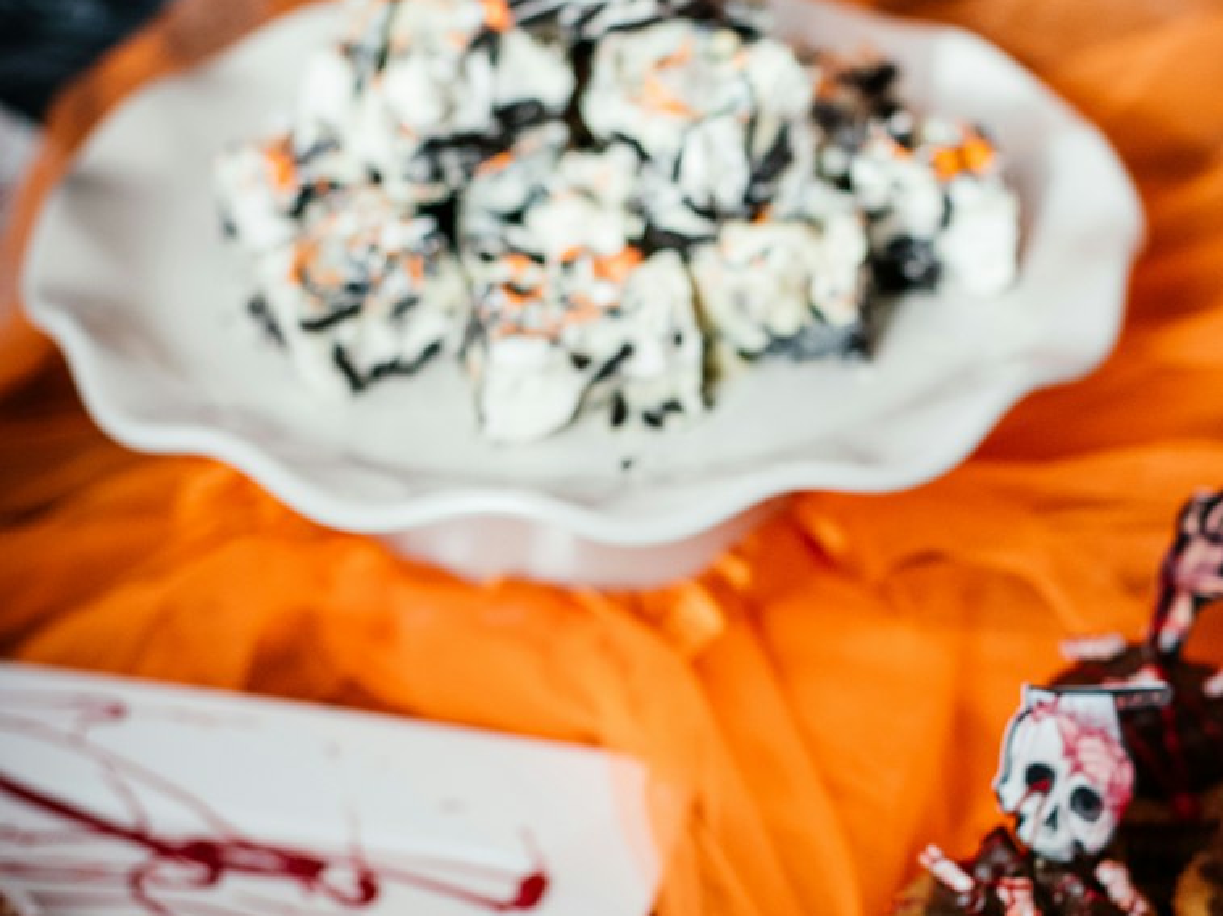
Checking: how far is the scalloped white plate at x=584, y=479 from my camera right now?
=> 882 mm
